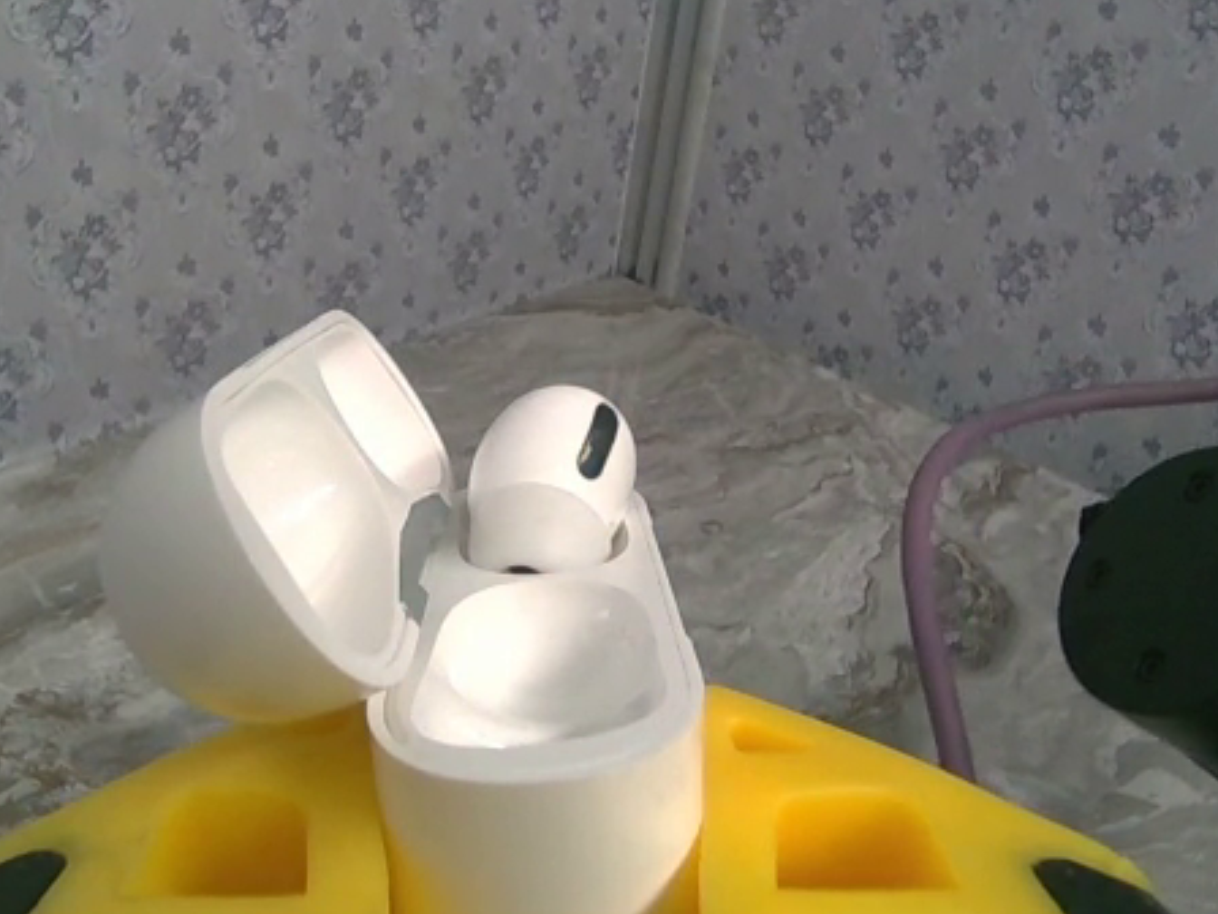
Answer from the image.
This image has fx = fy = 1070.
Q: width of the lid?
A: 2.1cm
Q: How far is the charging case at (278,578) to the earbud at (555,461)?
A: 2.5cm
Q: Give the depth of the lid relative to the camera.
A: 6.6cm
